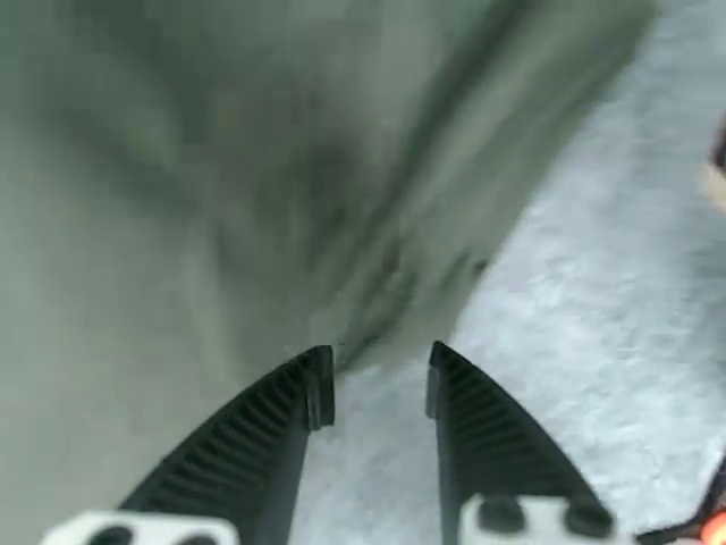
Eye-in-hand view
Input: What is the distance between the camera and the spot at pixel 703,215?
a. 156 mm b. 302 mm
Output: a.
Input: Roughly how far is the spot at pixel 621,162 from the spot at pixel 703,215 in the actual scene?
a. 18 mm b. 32 mm c. 57 mm
Output: b.
Input: distance from camera to the spot at pixel 585,317?
a. 99 mm b. 169 mm
Output: b.
